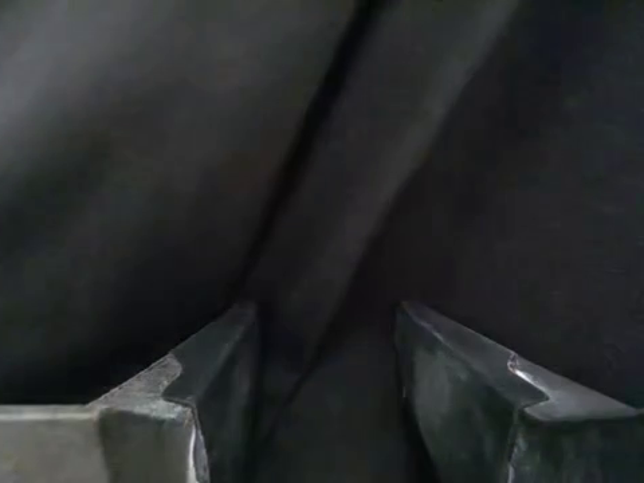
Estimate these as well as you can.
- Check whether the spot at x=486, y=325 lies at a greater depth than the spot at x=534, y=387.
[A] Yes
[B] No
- [A] Yes
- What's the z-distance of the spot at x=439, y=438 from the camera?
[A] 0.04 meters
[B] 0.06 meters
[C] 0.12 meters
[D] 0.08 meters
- [D] 0.08 meters
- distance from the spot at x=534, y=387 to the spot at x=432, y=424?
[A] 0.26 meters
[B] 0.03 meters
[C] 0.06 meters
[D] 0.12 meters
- [B] 0.03 meters
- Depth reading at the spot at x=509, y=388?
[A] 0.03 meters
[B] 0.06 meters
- [B] 0.06 meters
